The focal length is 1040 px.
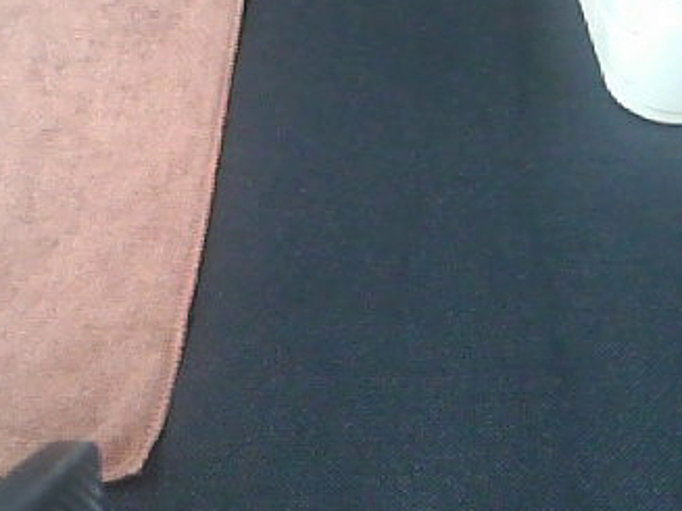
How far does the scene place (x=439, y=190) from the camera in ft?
1.380

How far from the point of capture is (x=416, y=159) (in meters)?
0.433

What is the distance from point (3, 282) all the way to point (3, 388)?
4.9cm

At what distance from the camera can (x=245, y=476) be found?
36.2 centimetres

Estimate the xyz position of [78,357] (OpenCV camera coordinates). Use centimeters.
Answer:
(-10.0, 3.9, 41.0)

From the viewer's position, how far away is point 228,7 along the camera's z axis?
0.514 m

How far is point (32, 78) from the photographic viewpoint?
1.622 feet

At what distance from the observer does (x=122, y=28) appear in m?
0.512

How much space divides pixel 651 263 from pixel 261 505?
0.546 feet

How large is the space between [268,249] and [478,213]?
8.5 cm

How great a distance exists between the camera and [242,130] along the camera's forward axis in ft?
1.489

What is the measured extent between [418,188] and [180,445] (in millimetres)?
138

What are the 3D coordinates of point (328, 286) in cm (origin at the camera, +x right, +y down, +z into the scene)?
(-0.5, 1.2, 40.2)

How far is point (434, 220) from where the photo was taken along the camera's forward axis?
0.413 meters

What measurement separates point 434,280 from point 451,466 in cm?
7.7

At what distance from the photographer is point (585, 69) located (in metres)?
0.449

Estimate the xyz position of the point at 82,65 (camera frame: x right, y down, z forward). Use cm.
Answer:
(-12.0, -8.9, 49.8)
